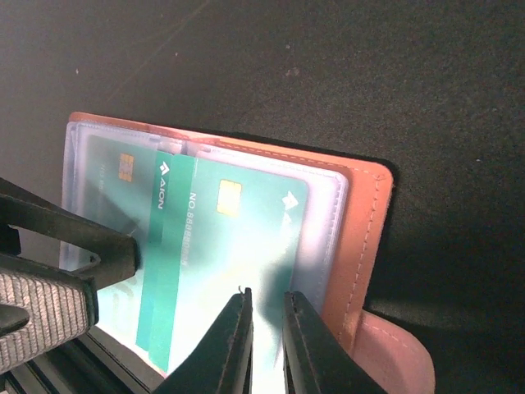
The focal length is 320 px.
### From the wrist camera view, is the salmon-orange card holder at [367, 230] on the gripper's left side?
no

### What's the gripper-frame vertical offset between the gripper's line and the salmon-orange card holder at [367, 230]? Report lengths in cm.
2.7 centimeters up

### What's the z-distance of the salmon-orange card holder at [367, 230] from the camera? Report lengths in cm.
8.5 centimeters

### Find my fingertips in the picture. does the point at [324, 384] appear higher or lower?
lower

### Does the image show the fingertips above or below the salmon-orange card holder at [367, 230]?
below

